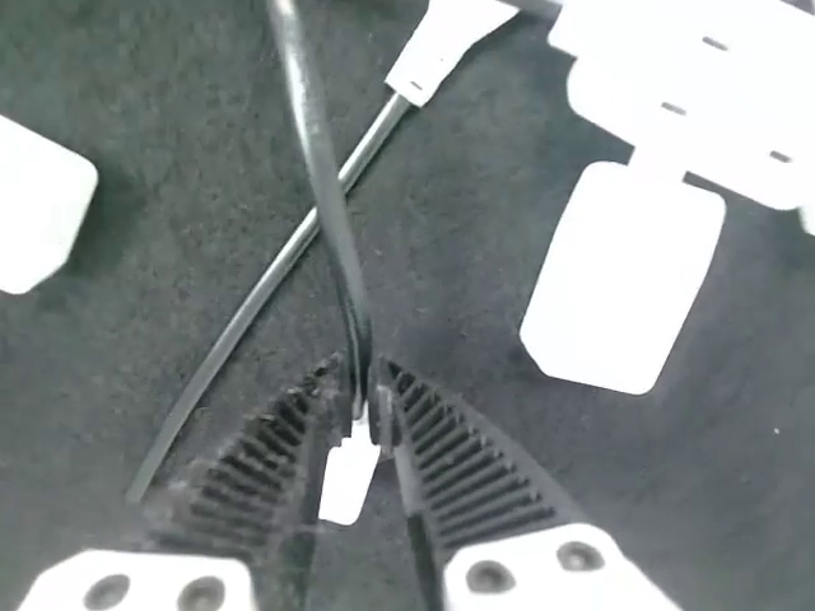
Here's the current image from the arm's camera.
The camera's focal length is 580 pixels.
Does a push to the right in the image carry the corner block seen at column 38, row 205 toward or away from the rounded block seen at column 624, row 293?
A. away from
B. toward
B
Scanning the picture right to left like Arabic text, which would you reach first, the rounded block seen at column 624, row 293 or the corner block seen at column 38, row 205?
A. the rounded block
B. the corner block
A
